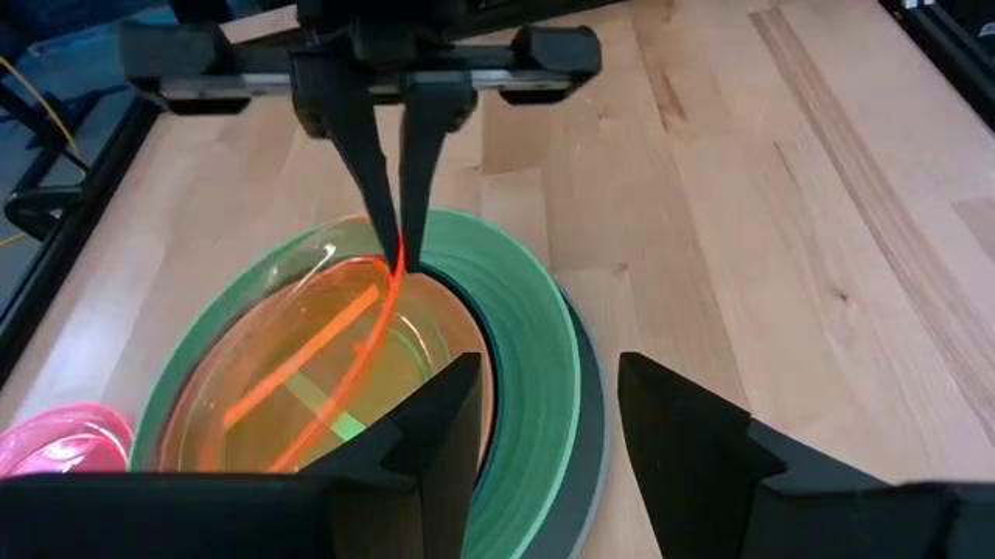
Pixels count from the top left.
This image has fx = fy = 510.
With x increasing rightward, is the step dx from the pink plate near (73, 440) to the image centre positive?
yes
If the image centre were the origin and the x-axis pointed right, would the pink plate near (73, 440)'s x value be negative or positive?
negative
